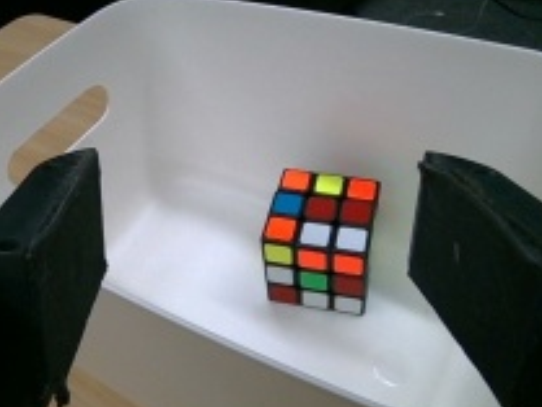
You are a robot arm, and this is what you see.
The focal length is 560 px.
Guess how far pixel x=50, y=366 is from the lens. Use millimetres. A rough figure will do. Tell me briefly.
=> Around 75 millimetres.
Guess how far pixel x=203, y=97 is from the lens. Use millimetres. A rough figure will do. Tell me briefly.
=> Around 362 millimetres.
Guess how far pixel x=405, y=6 is from the lens. Use millimetres. A rough figure will do. Tell me briefly.
=> Around 1817 millimetres.
Guess how far pixel x=346, y=146 is from the lens. Use millimetres. A rough figure will do. Tell me briefly.
=> Around 334 millimetres.
